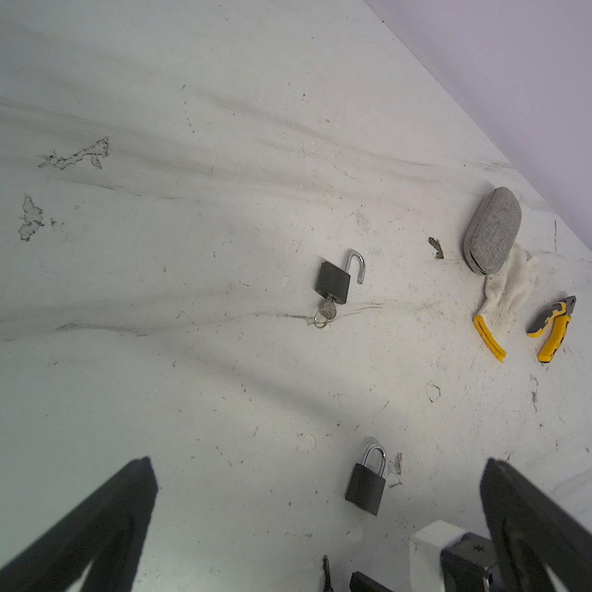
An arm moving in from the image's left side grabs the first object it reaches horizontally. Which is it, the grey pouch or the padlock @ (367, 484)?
the padlock
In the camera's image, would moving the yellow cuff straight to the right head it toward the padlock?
no
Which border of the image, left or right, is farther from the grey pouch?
left
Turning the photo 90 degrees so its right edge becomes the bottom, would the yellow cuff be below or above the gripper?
below
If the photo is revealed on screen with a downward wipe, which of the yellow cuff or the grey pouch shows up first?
the grey pouch
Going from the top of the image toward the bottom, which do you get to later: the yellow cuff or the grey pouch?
the yellow cuff
